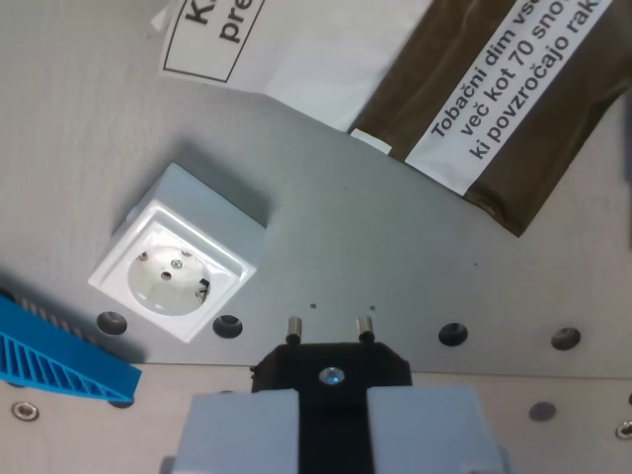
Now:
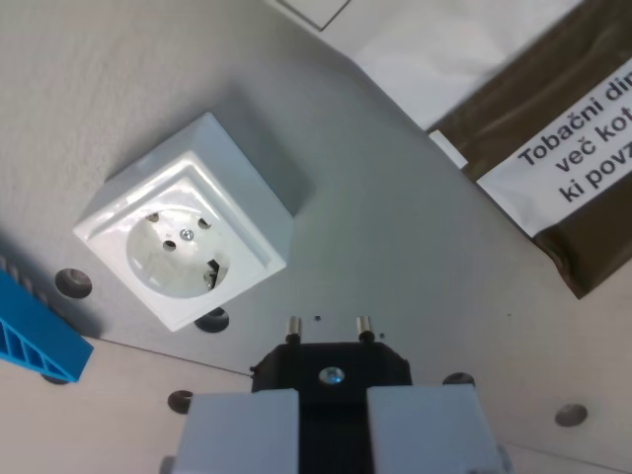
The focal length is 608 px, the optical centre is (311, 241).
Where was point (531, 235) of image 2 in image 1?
[462, 194]
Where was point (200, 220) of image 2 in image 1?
[182, 250]
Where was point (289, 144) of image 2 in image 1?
[243, 170]
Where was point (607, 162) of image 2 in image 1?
[501, 118]
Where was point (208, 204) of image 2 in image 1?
[180, 237]
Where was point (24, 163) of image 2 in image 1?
[47, 238]
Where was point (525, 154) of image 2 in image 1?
[436, 128]
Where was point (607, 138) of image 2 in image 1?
[496, 98]
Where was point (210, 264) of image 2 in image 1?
[202, 282]
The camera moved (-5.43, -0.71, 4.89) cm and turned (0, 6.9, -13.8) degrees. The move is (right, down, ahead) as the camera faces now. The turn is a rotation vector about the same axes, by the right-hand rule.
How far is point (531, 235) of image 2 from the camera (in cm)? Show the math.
Match in image 1: (462, 194)
Lens distortion: small
Without the rotation = (462, 194) rotated by (0, -6.9, 13.8) degrees = (393, 223)
Parallax in x = 393 − 531 = -138 px
Pixels from centre = 393 − 311 = 82 px
Depth = (focal length × move right − pixels from centre × move ahead) ÷ parallax = (608 × (-5.43) − 82 × 4.89) ÷ (-138) = (-3301.44 − 400.98) ÷ (-138) = -3702.42 ÷ (-138) = 26.8 cm
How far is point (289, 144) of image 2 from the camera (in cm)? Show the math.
Match in image 1: (243, 170)
Lens distortion: small
Without the rotation = (243, 170) rotated by (0, -6.9, 13.8) degrees = (188, 145)
Parallax in x = 188 − 289 = -101 px
Pixels from centre = 188 − 311 = -123 px
Depth = (focal length × move right − pixels from centre × move ahead) ÷ parallax = (608 × (-5.43) − (-123) × 4.89) ÷ (-101) = (-3301.44 − (-601.47)) ÷ (-101) = -2699.97 ÷ (-101) = 26.7 cm
